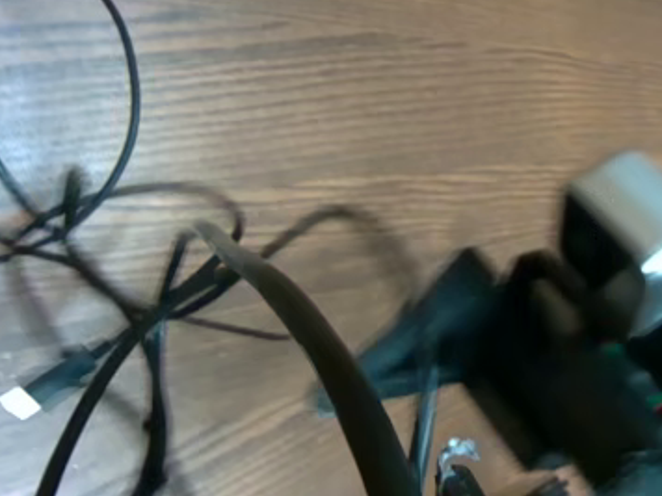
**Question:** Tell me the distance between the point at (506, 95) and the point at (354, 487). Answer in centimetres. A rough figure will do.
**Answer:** 41 centimetres

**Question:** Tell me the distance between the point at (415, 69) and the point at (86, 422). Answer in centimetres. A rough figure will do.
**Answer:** 38 centimetres

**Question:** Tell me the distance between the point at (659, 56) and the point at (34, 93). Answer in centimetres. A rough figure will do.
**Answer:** 74 centimetres

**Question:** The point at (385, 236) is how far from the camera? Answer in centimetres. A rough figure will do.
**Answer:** 53 centimetres

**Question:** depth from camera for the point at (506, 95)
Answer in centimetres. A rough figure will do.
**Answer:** 61 centimetres

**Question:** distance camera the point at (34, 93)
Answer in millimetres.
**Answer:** 388 millimetres

